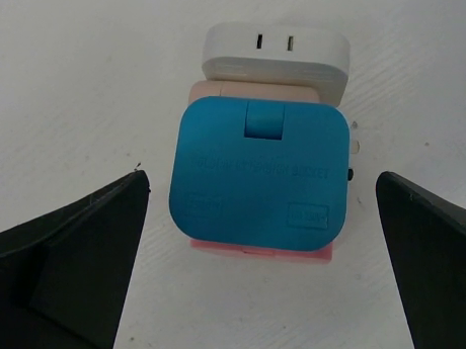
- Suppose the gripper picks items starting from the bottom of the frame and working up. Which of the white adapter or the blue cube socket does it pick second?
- the white adapter
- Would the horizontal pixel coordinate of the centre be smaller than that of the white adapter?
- yes
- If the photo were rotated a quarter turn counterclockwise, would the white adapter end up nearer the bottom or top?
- top
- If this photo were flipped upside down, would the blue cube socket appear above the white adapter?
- yes
